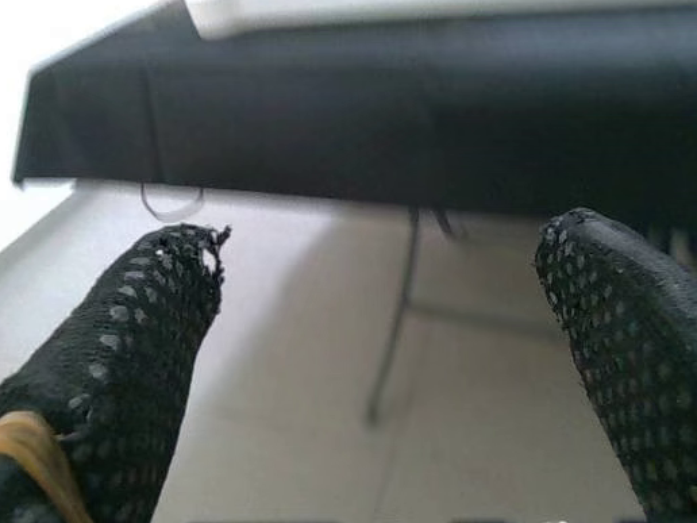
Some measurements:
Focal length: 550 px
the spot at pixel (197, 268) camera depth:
8.9 centimeters
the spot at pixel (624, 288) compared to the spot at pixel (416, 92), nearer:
the spot at pixel (624, 288)
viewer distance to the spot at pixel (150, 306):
7.5 centimeters
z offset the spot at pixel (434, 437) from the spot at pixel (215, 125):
46.3 centimeters
